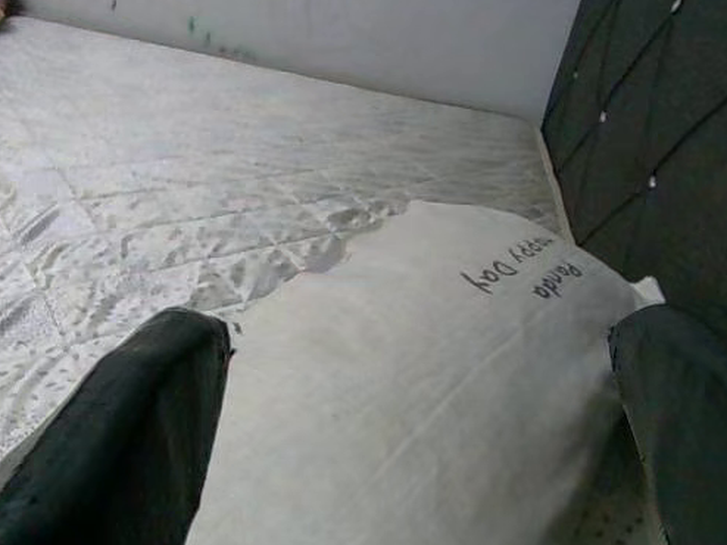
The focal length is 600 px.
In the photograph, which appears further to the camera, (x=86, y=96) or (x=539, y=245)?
(x=86, y=96)

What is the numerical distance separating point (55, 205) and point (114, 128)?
257 mm

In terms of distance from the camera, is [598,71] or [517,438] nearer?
[517,438]

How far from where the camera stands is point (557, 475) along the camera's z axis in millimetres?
379

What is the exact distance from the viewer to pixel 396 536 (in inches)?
12.47

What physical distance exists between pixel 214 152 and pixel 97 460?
0.968 metres

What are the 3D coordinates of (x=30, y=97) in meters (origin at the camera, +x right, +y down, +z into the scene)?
(-0.573, -0.299, 1.053)

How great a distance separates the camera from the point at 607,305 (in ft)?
1.719

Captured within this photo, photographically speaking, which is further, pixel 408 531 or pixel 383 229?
pixel 383 229

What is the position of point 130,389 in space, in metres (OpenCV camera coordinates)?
(-0.027, 0.014, 0.069)

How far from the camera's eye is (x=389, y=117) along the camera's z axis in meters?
1.225

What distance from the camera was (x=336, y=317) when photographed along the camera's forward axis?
0.440 m

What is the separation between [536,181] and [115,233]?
698 millimetres

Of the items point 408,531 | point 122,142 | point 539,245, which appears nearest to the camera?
point 408,531

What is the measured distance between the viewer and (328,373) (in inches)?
15.30

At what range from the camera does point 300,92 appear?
127.2 cm

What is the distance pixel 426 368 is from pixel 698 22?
0.529 metres

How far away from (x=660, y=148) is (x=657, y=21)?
0.672 ft

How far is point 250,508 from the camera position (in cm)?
31.7

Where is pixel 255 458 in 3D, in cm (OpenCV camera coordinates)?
(-6.2, 10.6, 34.0)

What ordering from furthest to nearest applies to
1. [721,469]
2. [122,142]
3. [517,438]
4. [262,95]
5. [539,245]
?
[262,95] → [122,142] → [539,245] → [517,438] → [721,469]

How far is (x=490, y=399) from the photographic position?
39.1 cm

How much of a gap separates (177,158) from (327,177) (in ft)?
0.769
